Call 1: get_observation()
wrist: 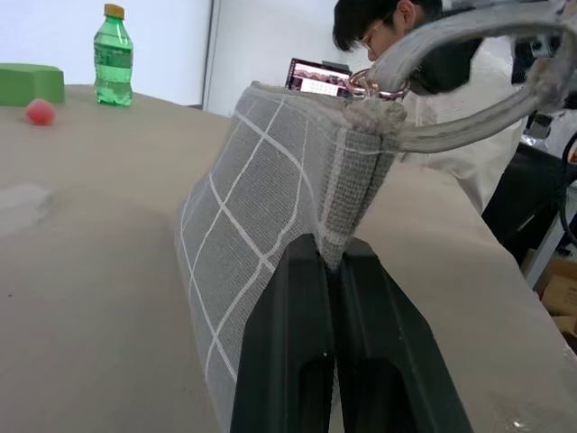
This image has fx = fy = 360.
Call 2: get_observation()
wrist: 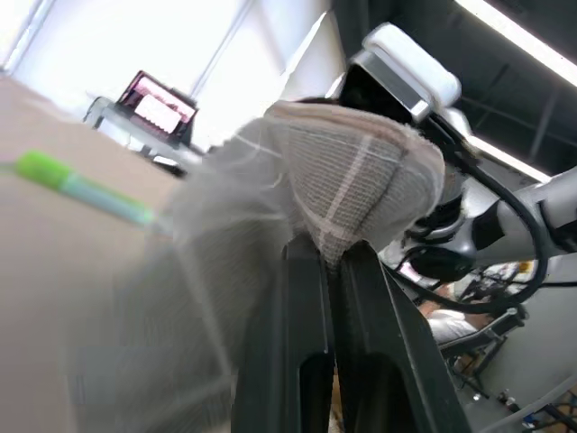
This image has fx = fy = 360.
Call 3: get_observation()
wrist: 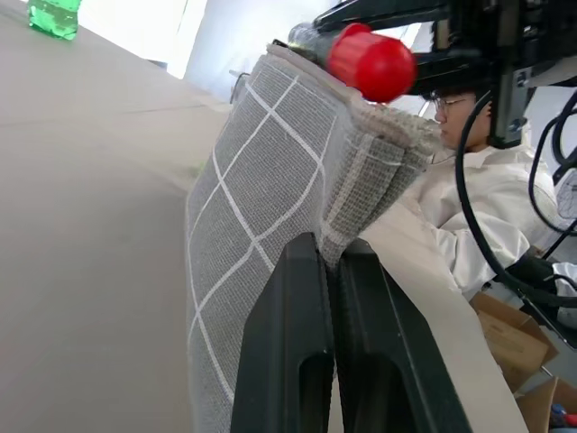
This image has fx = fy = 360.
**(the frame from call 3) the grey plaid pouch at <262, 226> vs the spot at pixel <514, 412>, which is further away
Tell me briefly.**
The spot at pixel <514, 412>, by depth.

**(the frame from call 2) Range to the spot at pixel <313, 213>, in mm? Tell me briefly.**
Approximately 79 mm.

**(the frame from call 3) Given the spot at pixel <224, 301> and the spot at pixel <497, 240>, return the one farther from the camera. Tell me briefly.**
Farther: the spot at pixel <497, 240>

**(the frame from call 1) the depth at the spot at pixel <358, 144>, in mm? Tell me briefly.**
Its depth is about 68 mm.

